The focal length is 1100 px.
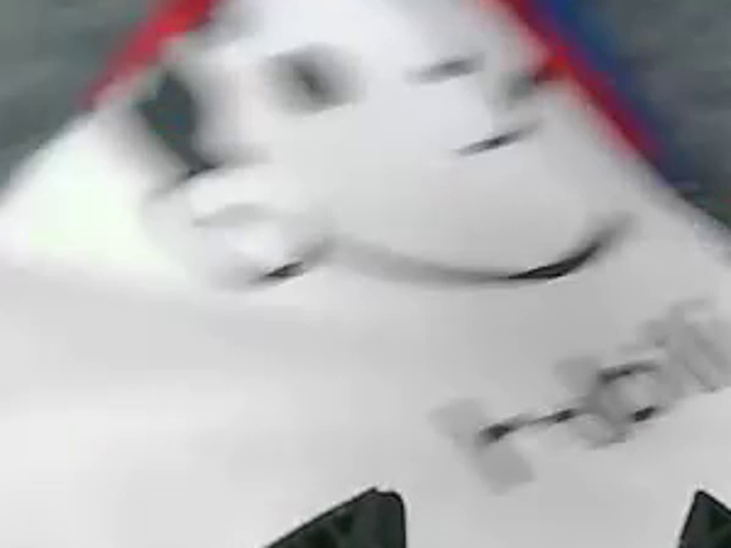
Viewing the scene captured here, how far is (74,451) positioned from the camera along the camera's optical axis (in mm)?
205

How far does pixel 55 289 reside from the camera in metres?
0.21

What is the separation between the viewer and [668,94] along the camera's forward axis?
28.5 cm

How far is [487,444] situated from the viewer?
0.21 m

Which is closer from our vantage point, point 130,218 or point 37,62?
point 130,218

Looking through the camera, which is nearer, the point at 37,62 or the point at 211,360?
the point at 211,360

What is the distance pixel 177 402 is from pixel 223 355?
1.2cm

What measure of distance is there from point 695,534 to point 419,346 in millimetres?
97

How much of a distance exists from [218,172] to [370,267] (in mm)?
34

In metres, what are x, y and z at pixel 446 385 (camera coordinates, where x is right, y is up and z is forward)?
(0.015, -0.021, 0.211)

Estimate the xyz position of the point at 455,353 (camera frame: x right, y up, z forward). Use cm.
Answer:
(1.7, -1.5, 21.2)

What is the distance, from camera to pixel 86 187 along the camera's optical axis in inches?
8.47

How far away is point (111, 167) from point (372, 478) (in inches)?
3.01

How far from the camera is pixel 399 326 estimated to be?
0.21 m

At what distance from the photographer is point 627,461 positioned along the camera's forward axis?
210mm

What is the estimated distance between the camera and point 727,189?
0.28 metres

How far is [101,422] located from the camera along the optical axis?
206mm

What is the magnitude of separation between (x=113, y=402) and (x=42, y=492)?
2.0cm

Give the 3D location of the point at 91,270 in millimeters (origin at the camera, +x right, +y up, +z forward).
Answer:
(-51, 0, 213)

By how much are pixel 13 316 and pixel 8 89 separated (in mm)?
86
